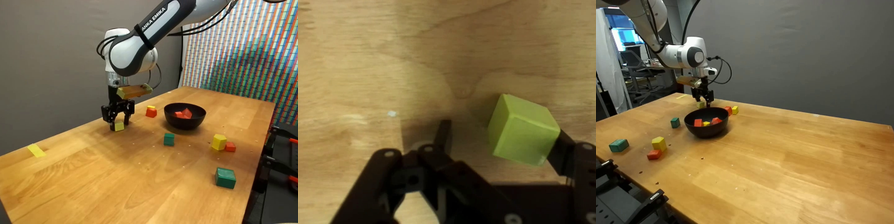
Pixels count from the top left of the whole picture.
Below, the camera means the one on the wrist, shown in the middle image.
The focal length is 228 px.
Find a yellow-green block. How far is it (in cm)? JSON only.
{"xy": [527, 133], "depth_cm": 12.9}
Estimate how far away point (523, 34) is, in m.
0.140
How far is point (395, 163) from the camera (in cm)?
10.6
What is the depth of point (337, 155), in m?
0.161
